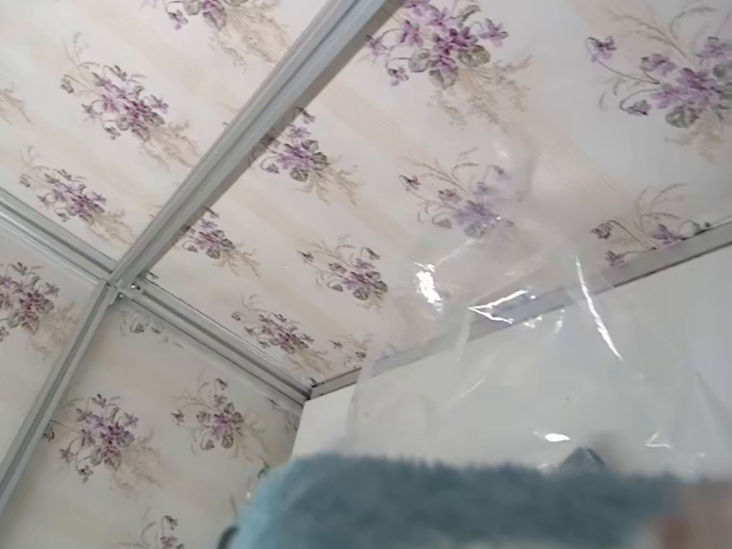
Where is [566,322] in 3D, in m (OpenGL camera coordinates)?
(0.198, -0.041, -0.692)

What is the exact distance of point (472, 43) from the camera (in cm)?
54.9

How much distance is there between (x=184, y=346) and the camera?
1.02 m

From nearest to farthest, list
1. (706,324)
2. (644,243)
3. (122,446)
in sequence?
(706,324) < (644,243) < (122,446)

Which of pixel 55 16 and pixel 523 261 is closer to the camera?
pixel 55 16

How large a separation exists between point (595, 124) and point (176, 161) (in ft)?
1.52

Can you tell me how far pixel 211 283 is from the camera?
0.93m

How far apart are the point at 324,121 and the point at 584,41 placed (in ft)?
0.82

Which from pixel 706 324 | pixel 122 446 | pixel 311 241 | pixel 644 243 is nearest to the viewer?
pixel 706 324

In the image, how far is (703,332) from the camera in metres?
0.58

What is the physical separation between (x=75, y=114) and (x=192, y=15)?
0.781 feet

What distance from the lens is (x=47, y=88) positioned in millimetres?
682

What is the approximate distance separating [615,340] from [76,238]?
2.441 ft

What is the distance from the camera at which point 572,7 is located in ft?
1.68

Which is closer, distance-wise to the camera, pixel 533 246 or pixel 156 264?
pixel 533 246

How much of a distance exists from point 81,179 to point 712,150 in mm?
722

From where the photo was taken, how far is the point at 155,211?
81.3 centimetres

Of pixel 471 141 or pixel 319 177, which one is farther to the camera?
pixel 319 177

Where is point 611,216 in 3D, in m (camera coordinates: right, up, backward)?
(0.236, 0.059, -0.666)

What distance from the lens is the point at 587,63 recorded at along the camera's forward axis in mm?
546

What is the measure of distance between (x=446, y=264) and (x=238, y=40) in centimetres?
35.4

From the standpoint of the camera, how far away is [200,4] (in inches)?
22.17

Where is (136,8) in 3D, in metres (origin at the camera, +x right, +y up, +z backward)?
(-0.236, 0.256, -0.578)
